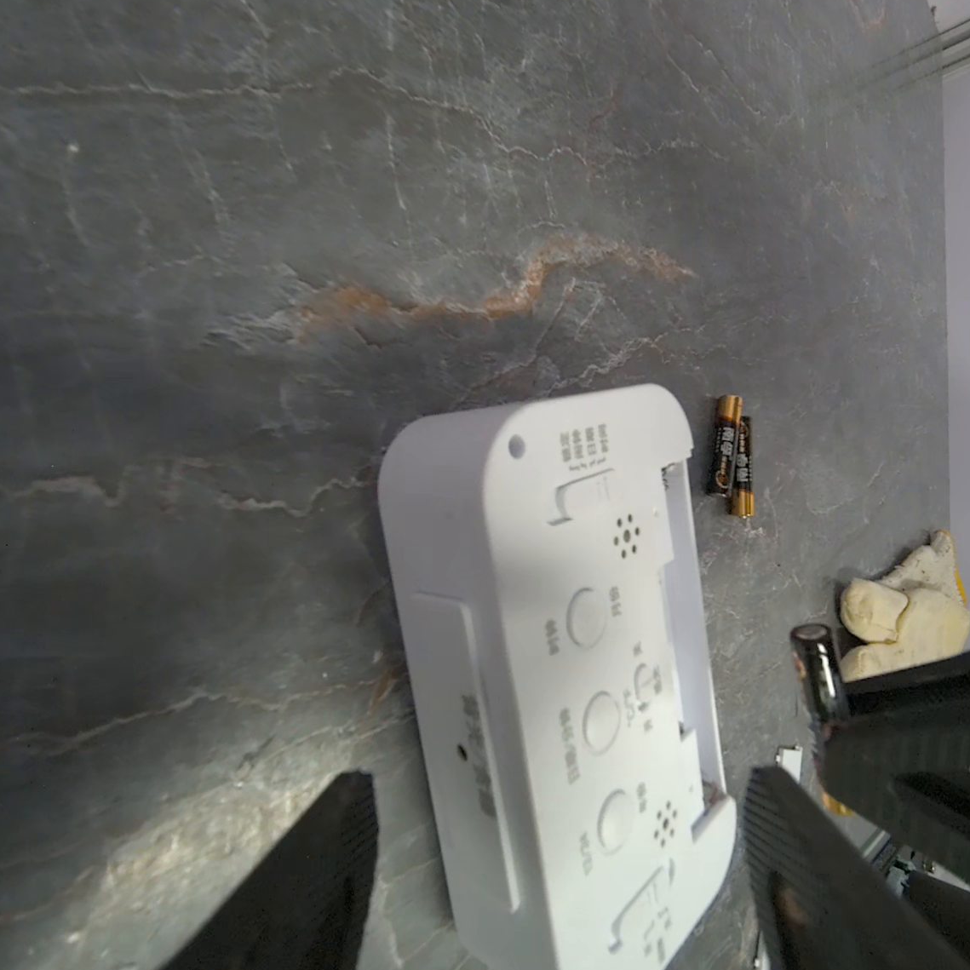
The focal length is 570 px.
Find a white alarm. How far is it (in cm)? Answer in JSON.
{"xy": [538, 525], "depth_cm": 11.6}
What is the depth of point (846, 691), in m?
0.133
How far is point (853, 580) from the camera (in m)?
0.356
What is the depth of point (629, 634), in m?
0.135
